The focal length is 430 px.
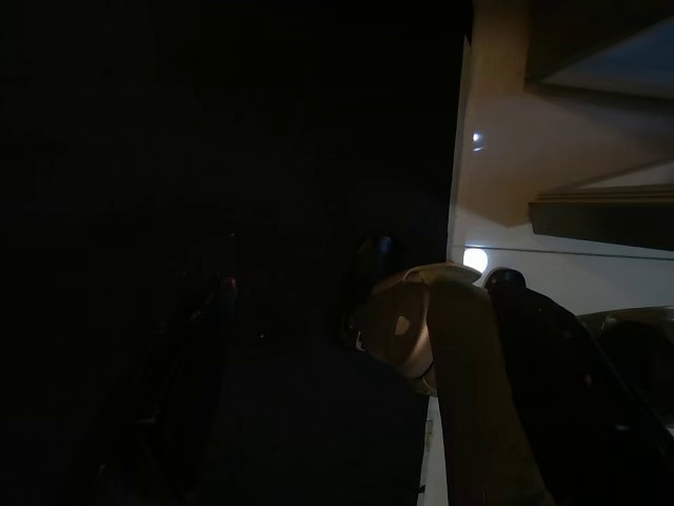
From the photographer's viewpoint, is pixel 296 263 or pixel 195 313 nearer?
pixel 195 313

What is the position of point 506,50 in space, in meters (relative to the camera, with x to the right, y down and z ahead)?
(0.256, -0.307, 0.654)

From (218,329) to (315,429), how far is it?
635 mm

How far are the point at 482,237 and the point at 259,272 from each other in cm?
36.0

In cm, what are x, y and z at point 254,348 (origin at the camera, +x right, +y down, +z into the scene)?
(-13.2, 15.2, 65.2)

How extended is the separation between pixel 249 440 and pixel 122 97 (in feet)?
1.756

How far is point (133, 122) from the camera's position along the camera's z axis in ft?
1.937

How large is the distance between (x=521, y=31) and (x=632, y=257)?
0.426 m

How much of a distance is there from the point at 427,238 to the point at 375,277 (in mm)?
102

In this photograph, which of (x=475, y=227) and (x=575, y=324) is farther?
(x=475, y=227)

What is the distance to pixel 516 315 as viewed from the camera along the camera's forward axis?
94mm

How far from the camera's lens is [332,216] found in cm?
64.1

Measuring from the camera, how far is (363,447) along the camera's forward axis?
0.682m

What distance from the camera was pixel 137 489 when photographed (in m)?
0.063

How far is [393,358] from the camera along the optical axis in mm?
352

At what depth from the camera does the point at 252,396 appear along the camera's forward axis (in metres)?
0.655

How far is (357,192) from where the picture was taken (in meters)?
0.645

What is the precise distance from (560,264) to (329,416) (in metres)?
0.460

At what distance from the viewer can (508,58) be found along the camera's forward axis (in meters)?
0.656

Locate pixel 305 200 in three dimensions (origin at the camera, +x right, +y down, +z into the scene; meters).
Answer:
(-0.050, -0.072, 0.631)

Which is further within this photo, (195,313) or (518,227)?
(518,227)
